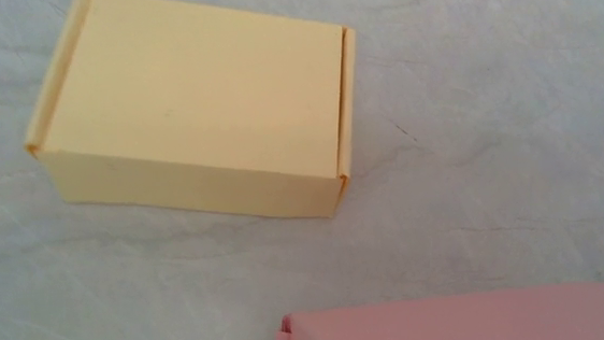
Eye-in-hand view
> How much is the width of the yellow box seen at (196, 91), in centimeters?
15.2
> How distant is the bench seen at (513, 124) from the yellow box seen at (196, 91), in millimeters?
212
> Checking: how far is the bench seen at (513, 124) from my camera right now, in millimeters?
295
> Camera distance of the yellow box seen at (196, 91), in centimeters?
21.6
